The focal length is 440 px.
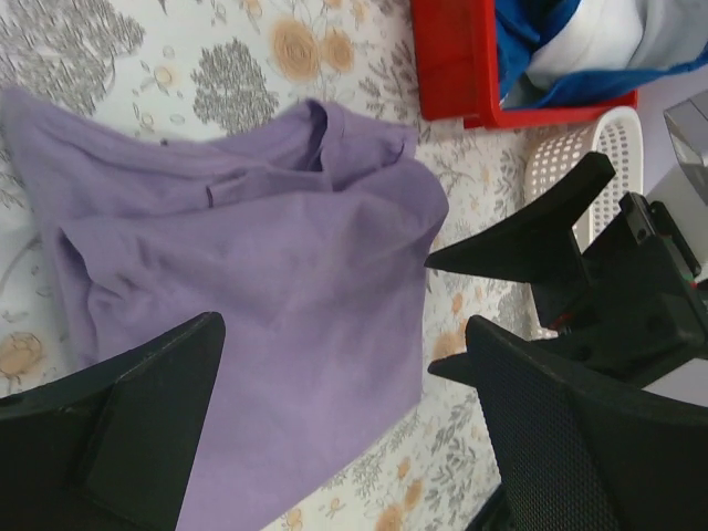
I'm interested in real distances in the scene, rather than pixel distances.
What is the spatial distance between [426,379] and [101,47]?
367 millimetres

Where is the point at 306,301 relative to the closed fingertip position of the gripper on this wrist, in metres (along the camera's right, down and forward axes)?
(-0.023, 0.002, 0.126)

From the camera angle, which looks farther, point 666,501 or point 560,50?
point 560,50

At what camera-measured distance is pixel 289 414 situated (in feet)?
0.924

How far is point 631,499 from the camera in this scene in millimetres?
65

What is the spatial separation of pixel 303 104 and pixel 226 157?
0.084m

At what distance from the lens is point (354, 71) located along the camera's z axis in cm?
32.8

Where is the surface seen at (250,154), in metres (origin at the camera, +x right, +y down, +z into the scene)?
(-0.059, -0.071, 0.269)

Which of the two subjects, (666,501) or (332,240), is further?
(332,240)

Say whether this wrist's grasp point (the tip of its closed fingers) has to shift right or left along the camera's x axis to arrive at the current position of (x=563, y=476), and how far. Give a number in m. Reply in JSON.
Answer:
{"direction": "right", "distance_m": 0.043}

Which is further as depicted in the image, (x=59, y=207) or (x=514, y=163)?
(x=514, y=163)

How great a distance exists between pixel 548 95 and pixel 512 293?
0.237m

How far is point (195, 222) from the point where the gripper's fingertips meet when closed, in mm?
96

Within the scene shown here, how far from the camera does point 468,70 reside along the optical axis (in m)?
0.336

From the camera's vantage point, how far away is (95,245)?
0.173 metres

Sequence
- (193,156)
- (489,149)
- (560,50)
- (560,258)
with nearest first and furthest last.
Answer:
(193,156) < (560,258) < (560,50) < (489,149)

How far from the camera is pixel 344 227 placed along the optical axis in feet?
0.833

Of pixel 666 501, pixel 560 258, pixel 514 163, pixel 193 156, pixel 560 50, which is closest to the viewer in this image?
pixel 666 501

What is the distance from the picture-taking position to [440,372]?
0.242 m

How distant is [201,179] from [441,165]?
0.260 m

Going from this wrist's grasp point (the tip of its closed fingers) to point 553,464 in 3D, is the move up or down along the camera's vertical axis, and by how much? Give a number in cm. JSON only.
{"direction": "down", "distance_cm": 2.1}

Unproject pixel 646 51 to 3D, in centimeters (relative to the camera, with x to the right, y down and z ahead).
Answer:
(33.3, -24.1, 47.3)

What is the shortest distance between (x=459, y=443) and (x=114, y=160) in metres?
0.448

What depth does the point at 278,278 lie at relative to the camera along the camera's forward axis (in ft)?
0.769

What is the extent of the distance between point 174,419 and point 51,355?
0.449 feet

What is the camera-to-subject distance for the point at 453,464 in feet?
1.573

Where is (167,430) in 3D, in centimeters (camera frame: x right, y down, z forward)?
(-4.3, 3.9, 10.4)
